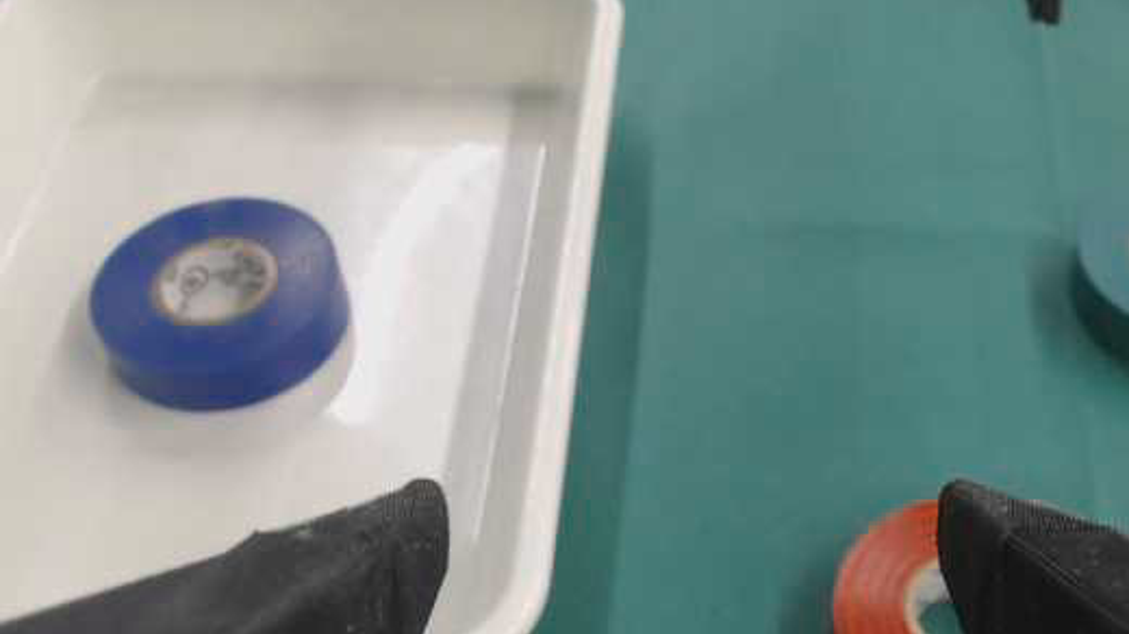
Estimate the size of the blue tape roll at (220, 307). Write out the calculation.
Physical size: about 7.2 cm
Edge pixels: (105, 343), (337, 265)
Size in pixels = sqrt((337 - 105)^2 + (343 - 265)^2) = 245 px
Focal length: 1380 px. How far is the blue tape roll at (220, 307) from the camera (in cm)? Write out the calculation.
Distance = focal length * physical size / size in pixels = 1380 * 7.2 / 245 = 40.6 cm
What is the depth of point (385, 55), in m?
0.508
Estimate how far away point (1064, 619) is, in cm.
12.4
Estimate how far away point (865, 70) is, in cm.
52.1
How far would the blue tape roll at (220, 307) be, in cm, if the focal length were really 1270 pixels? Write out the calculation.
Distance = focal length * physical size / size in pixels = 1270 * 7.2 / 245 = 37.3 cm
